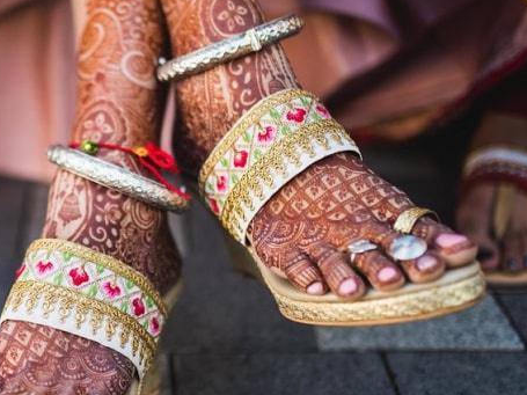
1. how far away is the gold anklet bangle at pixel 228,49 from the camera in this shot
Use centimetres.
approx. 78.8 cm
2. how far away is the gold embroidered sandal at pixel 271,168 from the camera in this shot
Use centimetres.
approx. 77.0 cm
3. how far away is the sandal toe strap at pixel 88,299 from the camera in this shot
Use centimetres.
approx. 76.2 cm
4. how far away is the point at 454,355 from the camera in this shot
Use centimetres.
approx. 87.5 cm
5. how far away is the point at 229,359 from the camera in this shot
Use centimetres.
approx. 88.6 cm
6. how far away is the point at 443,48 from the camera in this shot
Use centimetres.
approx. 107.2 cm
